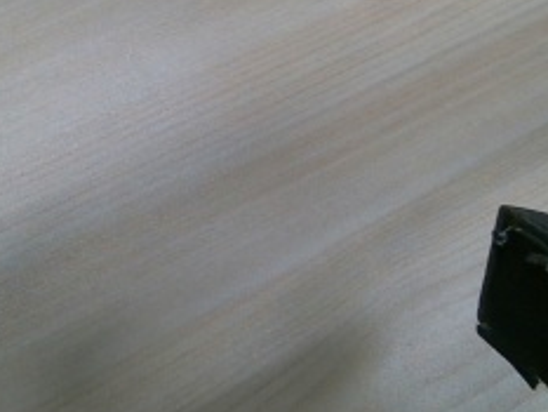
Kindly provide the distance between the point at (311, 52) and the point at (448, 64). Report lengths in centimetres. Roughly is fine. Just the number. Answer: 4
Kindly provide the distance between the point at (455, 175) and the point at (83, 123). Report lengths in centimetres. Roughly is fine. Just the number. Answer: 10
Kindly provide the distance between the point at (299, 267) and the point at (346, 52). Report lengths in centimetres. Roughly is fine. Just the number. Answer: 7
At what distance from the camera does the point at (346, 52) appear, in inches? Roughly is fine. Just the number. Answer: 6
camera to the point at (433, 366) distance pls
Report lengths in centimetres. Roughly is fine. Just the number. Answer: 13
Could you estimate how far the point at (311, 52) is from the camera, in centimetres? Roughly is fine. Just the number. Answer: 15
